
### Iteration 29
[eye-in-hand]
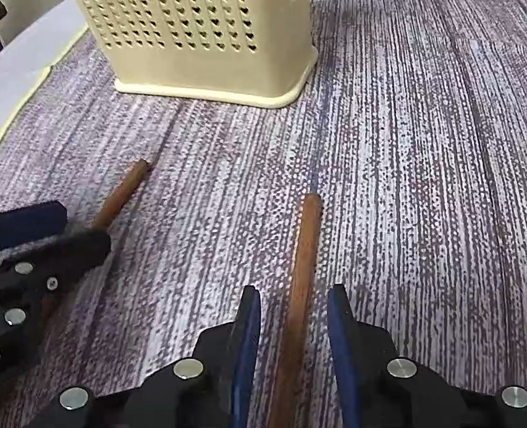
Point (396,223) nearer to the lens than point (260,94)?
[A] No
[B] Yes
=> B

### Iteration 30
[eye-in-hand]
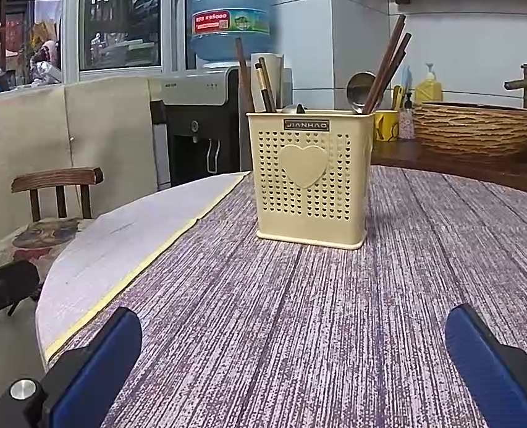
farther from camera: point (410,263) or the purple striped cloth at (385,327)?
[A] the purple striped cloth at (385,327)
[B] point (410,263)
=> B
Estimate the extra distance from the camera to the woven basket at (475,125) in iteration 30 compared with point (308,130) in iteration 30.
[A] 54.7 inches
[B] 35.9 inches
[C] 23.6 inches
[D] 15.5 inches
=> D
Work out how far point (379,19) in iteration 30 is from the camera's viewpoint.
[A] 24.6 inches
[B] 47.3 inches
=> B
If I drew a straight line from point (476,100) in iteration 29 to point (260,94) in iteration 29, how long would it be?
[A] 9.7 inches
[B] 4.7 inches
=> B
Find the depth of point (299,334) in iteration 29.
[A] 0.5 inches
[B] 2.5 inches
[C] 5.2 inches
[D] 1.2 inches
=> C
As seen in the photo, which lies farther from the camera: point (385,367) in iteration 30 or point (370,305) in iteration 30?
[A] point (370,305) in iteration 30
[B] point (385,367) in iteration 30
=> A
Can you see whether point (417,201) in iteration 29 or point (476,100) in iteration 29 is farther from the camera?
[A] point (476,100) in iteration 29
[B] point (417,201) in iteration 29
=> A
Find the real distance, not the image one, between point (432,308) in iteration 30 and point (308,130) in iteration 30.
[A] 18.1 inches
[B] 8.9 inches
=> B
